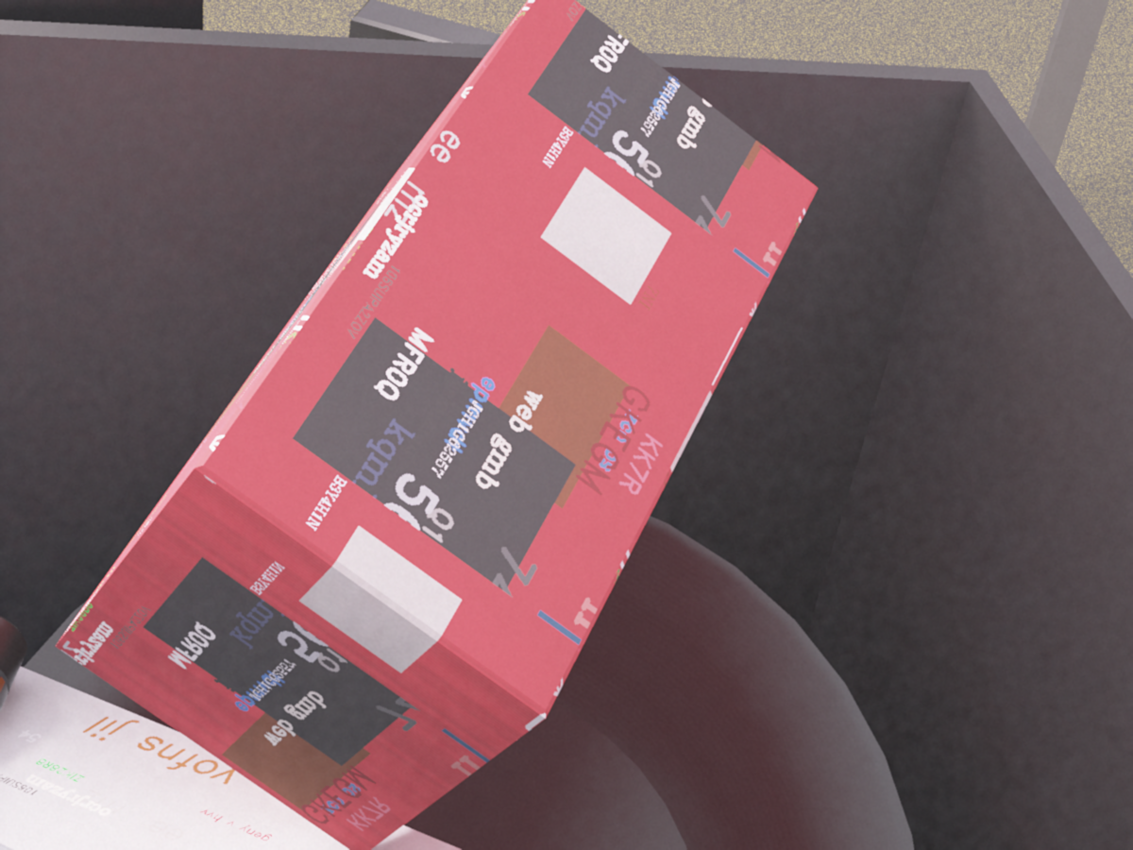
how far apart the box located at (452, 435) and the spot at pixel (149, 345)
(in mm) About 183 millimeters
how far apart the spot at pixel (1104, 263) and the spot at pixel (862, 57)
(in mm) About 2806 millimeters
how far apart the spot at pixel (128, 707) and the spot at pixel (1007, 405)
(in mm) About 206 millimeters
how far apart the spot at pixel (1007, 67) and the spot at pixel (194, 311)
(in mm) About 2876 millimeters
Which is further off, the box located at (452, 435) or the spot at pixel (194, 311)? The spot at pixel (194, 311)
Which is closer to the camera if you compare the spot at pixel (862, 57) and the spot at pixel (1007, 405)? The spot at pixel (1007, 405)
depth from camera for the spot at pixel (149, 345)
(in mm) About 512 millimeters
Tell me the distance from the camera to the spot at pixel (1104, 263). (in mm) About 452 millimeters
